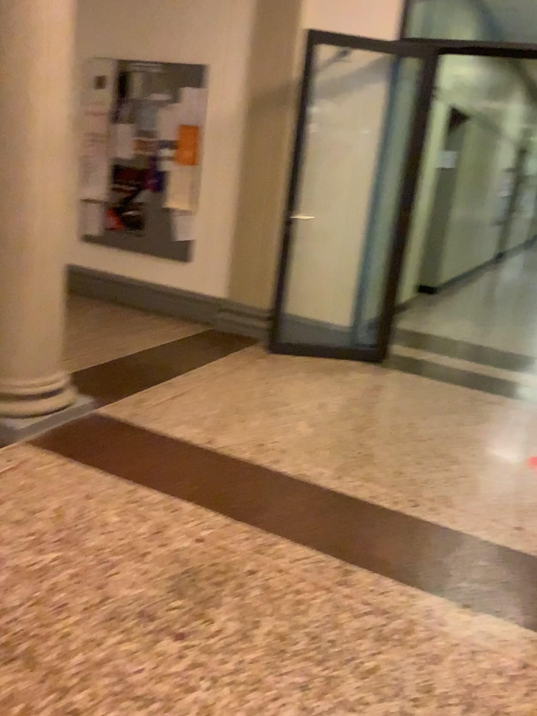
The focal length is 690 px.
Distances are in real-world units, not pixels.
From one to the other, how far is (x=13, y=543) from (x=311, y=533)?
1116 mm

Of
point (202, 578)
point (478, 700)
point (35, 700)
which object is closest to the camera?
point (35, 700)

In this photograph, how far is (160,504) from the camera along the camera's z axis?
2818 millimetres

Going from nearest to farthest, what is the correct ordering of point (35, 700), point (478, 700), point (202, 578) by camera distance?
1. point (35, 700)
2. point (478, 700)
3. point (202, 578)

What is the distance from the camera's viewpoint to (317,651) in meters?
2.08

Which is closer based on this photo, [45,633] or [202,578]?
[45,633]

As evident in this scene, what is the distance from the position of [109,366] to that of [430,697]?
300cm

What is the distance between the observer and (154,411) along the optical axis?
3782 mm

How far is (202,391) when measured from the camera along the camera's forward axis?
4.17 meters

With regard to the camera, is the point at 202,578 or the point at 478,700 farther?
the point at 202,578

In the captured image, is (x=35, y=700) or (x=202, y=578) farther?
(x=202, y=578)

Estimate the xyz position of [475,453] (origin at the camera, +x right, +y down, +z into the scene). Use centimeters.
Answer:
(113, 52, 377)

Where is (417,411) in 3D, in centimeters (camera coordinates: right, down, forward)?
(94, 33, 431)

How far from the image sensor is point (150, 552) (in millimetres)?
2479

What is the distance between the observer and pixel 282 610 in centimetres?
225

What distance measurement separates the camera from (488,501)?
322 cm

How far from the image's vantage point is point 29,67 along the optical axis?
2949 millimetres

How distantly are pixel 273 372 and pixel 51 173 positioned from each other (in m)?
2.11

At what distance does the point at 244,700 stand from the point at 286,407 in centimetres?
231

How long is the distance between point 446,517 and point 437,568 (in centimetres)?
44

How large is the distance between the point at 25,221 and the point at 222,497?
152 cm

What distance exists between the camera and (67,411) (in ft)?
11.7

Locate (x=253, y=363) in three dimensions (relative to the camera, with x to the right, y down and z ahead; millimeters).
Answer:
(-103, 35, 4851)
